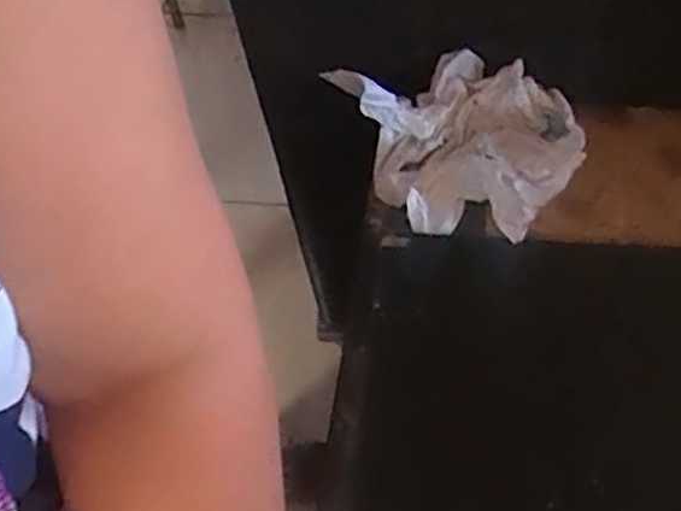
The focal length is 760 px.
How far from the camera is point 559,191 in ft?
2.183

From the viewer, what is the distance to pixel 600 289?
634mm

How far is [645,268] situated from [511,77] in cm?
21.2

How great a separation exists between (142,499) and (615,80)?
62.1 centimetres

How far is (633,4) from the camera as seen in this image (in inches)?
26.73

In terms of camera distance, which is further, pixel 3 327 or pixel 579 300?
pixel 579 300

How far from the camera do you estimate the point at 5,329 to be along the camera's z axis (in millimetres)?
225

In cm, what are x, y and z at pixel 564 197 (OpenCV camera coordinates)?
(20.0, -5.2, 67.5)

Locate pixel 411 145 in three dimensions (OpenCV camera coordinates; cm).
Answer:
(6.7, -10.4, 72.0)

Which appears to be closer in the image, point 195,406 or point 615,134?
point 195,406

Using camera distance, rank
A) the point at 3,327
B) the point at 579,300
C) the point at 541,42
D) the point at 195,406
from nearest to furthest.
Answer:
the point at 3,327
the point at 195,406
the point at 579,300
the point at 541,42

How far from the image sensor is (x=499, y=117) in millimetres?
710

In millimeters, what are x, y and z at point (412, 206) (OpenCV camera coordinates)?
(64, -43, 667)

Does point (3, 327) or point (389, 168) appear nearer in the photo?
point (3, 327)

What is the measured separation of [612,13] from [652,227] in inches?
7.87

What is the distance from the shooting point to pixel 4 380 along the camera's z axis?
0.232 meters

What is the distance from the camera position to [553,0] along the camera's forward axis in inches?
26.43

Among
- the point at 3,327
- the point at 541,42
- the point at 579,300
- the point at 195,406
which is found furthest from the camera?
the point at 541,42

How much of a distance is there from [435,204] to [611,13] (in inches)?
9.45

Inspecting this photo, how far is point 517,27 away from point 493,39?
0.080ft

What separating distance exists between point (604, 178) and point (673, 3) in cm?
17.4

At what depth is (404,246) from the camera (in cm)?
65.9

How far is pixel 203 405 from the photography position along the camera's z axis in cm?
30.4
